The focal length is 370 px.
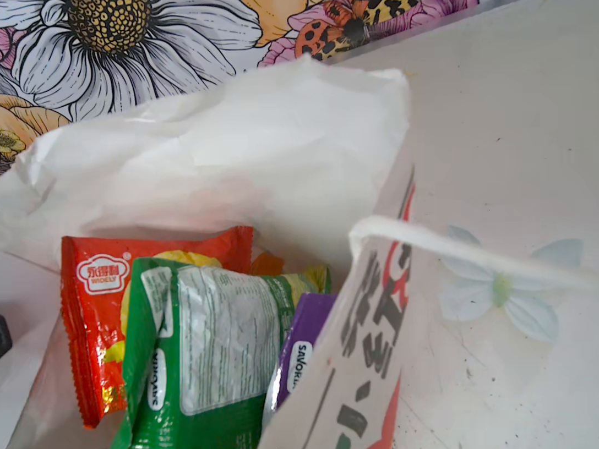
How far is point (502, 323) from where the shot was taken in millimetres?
312

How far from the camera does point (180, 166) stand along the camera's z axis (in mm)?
152

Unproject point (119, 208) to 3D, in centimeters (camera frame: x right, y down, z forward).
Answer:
(-8.2, -0.6, 16.3)

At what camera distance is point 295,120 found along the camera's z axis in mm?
138

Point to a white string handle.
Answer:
(549, 277)

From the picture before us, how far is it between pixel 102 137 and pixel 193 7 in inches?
13.83

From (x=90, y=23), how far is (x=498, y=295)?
1.632 feet

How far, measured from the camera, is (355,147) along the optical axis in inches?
5.67

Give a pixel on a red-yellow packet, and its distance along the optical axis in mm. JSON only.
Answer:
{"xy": [96, 323], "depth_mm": 134}

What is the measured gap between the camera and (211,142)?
14.5 cm

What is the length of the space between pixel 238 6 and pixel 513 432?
18.48 inches

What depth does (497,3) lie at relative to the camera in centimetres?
47.1

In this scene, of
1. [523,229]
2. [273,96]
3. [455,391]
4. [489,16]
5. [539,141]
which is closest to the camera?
[273,96]

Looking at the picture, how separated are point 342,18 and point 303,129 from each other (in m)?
0.391

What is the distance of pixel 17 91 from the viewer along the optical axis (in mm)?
488

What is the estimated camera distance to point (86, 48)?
1.495 feet

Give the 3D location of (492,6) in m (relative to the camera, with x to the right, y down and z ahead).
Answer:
(0.207, -0.217, 0.469)

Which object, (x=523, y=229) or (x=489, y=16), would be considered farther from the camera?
(x=489, y=16)

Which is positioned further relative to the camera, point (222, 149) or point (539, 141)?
point (539, 141)
